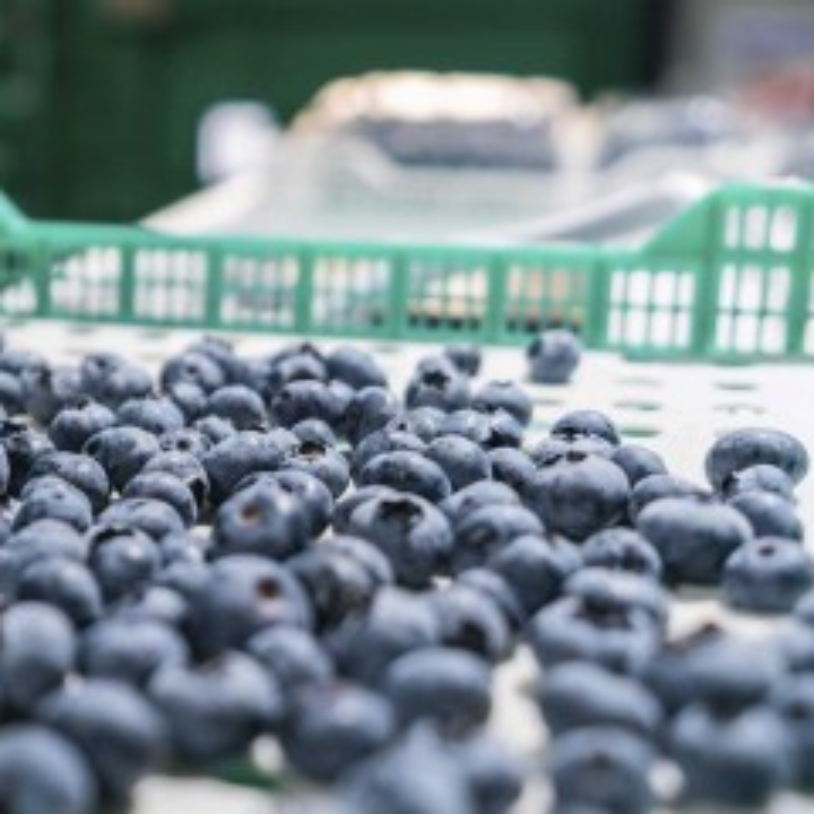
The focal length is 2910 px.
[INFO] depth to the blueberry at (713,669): 13.9 in
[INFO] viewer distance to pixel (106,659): 14.3 in
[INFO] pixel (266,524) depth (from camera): 16.1 in
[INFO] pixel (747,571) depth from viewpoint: 15.9 in
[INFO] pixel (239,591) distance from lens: 14.7 in
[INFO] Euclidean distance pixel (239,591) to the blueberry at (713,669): 2.4 in
